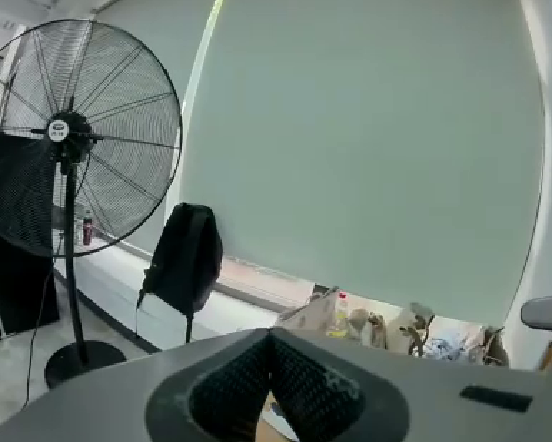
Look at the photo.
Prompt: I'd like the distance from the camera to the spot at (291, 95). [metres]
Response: That's 0.862 metres.

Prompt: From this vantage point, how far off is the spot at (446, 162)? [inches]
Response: Roughly 28.2 inches from the viewpoint.

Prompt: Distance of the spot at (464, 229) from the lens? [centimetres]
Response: It's roughly 71.3 centimetres from the lens.

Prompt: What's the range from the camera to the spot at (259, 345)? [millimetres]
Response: It's about 93 millimetres away.

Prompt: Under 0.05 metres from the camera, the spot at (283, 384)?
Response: no

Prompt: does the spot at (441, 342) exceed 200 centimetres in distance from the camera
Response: no

